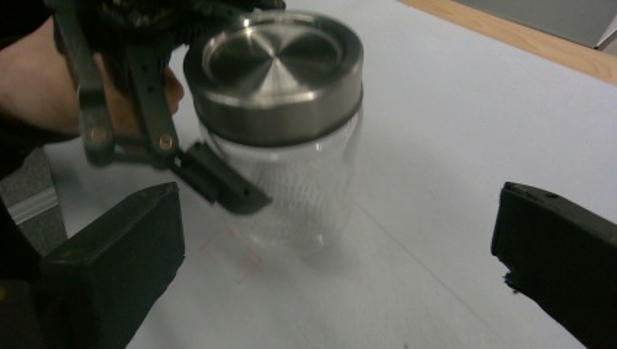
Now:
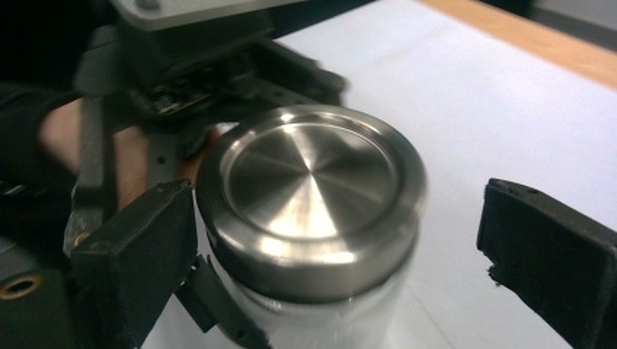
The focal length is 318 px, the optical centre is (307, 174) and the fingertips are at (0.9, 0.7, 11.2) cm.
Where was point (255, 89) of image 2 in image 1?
[210, 7]
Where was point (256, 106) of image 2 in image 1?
[211, 24]
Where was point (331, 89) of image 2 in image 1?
[271, 6]
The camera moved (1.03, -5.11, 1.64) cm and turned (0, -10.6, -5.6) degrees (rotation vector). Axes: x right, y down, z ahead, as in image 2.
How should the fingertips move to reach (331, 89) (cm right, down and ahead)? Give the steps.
In image 1: (271, 6)
Lens distortion: small
Without the rotation = (271, 6) rotated by (0, 10.6, 5.6) degrees = (347, 6)
Disparity in y = 6 − 89 = -83 px
Pixels from centre = 6 − 174 = -168 px
Depth = (focal length × move down − pixels from centre × move ahead) / disparity = (318 × (-5.11) − (-168) × 1.64) / (-83) = (-1624.98 − (-275.52)) / (-83) = -1349.46 / (-83) = 16.3 cm
Right of the camera = (x − centre x) × depth / focal length = (331 − 307) × 16.3 / 318 = 1.2 cm
Down from the camera = (y − centre y) × depth / focal length = (89 − 174) × 16.3 / 318 = -4.4 cm
From the fingertips = (right, down, depth) − fingertips = (1.2, -4.4, 16.3) − (0.9, 0.7, 11.2) = (0.3, -5.1, 5.1) cm
Between the fingers? no
